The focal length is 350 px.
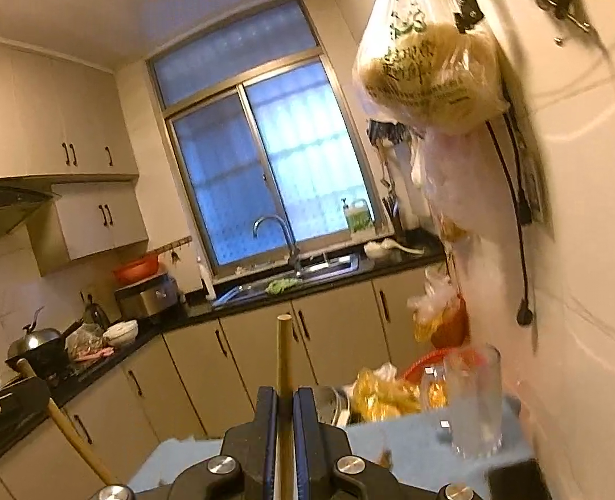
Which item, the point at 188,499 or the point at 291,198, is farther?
the point at 291,198

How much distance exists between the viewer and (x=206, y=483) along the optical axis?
63 mm

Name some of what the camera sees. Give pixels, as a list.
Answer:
- pale wooden chopstick (284, 450)
- clear glass mug (475, 404)

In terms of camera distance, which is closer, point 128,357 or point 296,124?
point 128,357

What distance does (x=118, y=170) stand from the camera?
6.217 ft

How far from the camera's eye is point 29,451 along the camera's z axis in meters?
0.706

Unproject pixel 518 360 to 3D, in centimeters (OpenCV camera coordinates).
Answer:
(50.7, 23.7, 69.3)

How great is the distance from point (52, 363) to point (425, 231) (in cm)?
183.8

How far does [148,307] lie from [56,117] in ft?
3.827

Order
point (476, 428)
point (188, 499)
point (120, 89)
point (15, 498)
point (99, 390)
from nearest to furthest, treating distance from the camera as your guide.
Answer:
point (188, 499), point (476, 428), point (15, 498), point (99, 390), point (120, 89)

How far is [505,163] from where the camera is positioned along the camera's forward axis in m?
0.540

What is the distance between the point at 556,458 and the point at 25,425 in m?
1.433

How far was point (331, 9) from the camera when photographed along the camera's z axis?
5.957 feet

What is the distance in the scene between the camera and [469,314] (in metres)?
1.170

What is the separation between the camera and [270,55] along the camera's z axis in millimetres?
2041

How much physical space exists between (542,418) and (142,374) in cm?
153.9

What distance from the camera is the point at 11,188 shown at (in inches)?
40.06

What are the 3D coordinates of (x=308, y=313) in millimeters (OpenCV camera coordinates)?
(5, 274, 1510)
